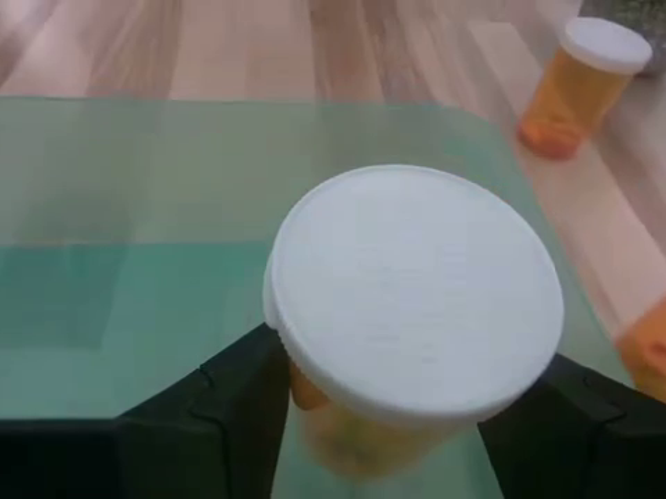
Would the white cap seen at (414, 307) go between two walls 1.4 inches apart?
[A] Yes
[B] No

[B]

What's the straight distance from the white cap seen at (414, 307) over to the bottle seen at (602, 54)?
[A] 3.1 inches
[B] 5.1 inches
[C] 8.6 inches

[C]

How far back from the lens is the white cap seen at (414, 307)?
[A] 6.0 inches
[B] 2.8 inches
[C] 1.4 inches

[B]

